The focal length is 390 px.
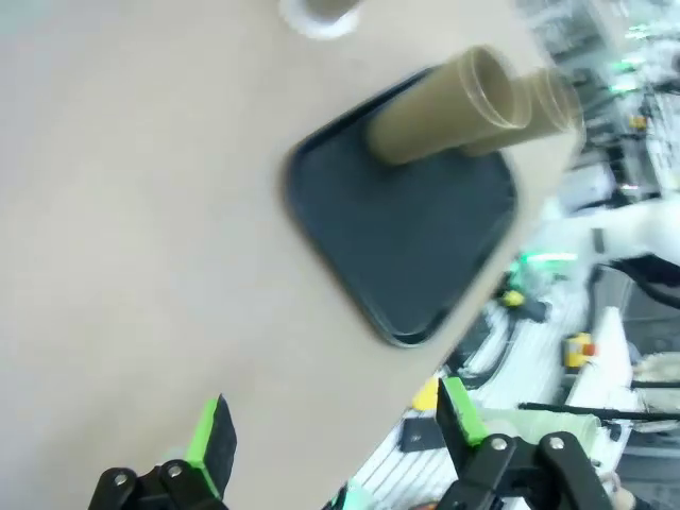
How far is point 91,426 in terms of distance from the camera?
0.834 feet

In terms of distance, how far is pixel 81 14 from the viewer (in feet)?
0.856

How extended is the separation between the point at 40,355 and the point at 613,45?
2265 mm

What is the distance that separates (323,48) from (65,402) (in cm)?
44.4

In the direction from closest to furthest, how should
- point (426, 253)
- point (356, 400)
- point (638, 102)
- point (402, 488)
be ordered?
point (356, 400)
point (426, 253)
point (402, 488)
point (638, 102)

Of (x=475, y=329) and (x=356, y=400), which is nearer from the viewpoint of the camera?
(x=356, y=400)

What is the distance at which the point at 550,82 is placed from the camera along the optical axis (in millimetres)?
374

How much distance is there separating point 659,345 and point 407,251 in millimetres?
3470

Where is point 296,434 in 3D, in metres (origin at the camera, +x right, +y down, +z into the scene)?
(-0.040, 0.171, 0.350)

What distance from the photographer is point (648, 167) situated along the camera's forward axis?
170.6 cm

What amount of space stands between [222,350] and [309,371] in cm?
9.0

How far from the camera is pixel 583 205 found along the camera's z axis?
1.871 meters

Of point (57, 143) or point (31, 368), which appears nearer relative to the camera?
point (31, 368)

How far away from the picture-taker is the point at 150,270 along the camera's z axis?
0.297 metres

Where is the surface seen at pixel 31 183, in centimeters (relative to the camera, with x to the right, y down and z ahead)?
(-25.8, -6.4, 24.5)

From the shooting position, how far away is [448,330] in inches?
18.22

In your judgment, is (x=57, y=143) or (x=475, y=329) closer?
(x=57, y=143)

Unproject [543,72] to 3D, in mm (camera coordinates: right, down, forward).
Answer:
(232, -211, 356)

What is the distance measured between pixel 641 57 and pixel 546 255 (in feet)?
7.323

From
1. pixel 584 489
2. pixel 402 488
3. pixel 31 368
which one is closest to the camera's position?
pixel 584 489

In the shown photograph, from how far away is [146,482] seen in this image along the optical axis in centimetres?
8.6

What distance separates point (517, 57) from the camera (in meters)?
0.624

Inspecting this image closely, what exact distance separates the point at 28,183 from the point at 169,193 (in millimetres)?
132
